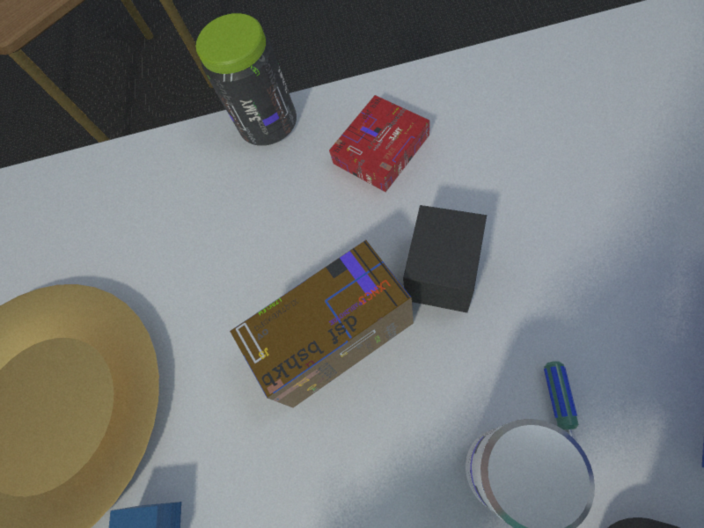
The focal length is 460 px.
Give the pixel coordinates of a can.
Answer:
(531, 475)

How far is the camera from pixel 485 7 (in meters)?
1.479

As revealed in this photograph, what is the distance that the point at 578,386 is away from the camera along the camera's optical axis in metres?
0.404

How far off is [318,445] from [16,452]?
0.988ft

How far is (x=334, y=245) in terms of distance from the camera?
0.492m

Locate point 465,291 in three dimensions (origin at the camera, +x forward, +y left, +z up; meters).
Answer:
(0.390, -0.097, -0.024)

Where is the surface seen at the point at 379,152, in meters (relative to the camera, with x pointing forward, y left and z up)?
(0.496, -0.030, 0.120)

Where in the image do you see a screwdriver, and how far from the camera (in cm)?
[561,396], 38.7 cm

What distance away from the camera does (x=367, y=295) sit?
14.94 inches

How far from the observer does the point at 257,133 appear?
1.738 ft

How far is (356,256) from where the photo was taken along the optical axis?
39.4cm

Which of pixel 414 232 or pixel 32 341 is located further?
pixel 32 341

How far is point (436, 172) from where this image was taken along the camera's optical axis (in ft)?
1.671

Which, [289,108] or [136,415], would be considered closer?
[136,415]

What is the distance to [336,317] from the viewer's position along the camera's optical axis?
37.6 centimetres

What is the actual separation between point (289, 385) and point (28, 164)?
49.8 cm

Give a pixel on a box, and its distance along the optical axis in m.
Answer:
[324,326], 0.375 m

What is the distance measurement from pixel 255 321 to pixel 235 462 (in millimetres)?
141

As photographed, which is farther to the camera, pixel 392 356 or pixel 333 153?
pixel 333 153

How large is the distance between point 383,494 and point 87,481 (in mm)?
273
